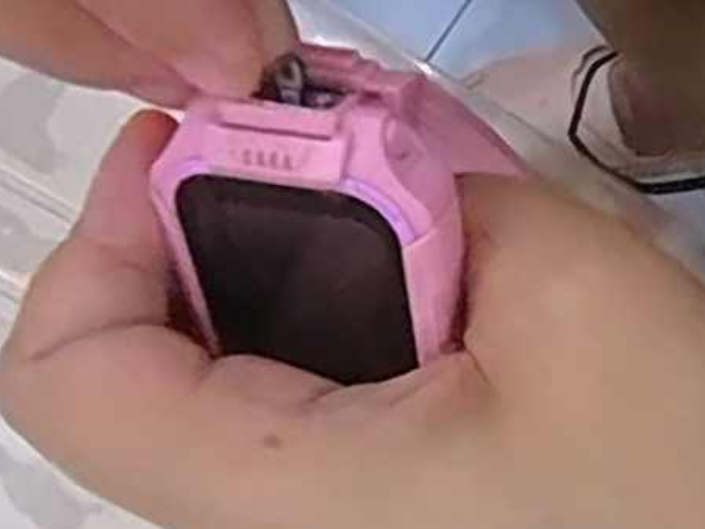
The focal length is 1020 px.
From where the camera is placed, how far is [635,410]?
0.413ft

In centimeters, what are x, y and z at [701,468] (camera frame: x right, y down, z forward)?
(4.5, 2.6, 12.5)

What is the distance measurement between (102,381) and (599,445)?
0.217 feet

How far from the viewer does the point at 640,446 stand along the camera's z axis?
0.12m

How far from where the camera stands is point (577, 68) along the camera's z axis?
0.76m

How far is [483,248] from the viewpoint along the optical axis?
143 mm

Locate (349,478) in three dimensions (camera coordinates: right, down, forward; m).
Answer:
(0.000, 0.028, 0.131)

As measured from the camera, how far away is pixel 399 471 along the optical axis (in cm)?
13.0

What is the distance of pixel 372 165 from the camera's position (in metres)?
0.13

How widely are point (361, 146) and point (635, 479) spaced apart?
5.5 cm

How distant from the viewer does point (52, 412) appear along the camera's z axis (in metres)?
0.14

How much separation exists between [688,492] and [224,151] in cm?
7.5

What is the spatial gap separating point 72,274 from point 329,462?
1.80 inches

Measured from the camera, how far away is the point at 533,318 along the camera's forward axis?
133 millimetres

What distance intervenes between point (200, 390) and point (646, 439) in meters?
0.06

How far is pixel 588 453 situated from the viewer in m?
0.13

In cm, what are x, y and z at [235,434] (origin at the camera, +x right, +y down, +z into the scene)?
(-1.5, 2.2, 13.5)
